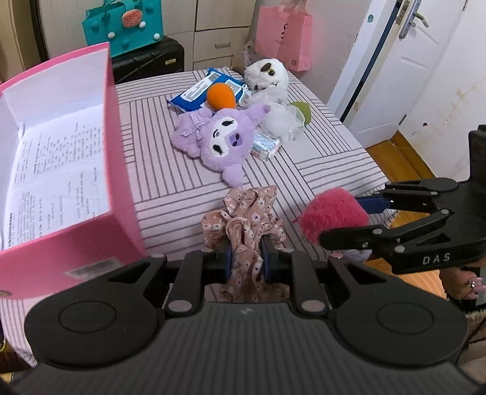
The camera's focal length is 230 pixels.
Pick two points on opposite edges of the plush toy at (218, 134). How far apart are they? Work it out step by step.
Actual size ≈ 8.8 cm
Endpoints: (182, 121), (252, 147)
Apparent size = √((252 − 182)² + (147 − 121)²) = 75 px
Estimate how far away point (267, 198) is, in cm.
16.0
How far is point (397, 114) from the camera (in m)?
1.178
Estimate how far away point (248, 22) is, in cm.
99.7
